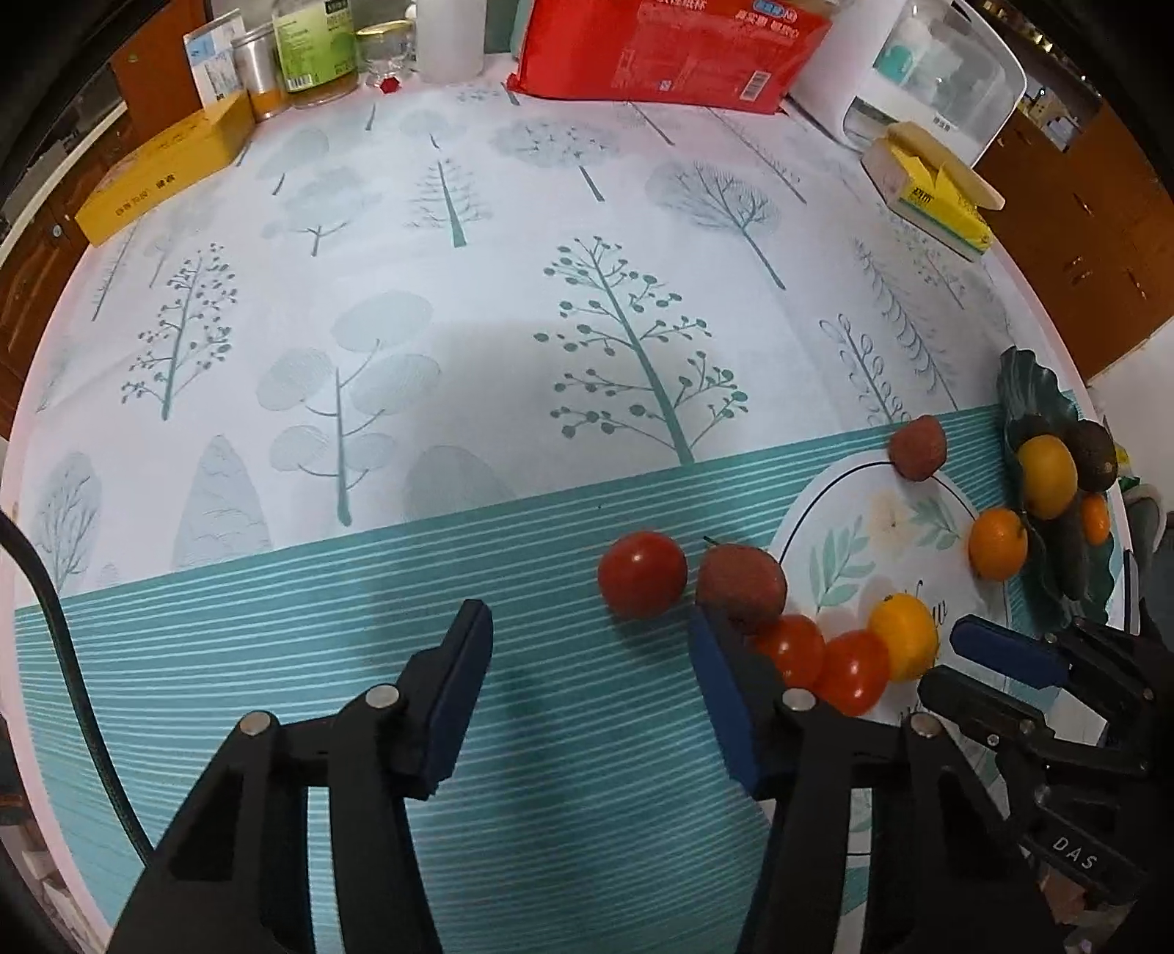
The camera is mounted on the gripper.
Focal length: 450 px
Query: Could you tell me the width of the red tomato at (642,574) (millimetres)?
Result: around 27 millimetres
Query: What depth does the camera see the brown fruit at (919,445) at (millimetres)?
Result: around 162 millimetres
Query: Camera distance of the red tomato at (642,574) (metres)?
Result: around 0.128 metres
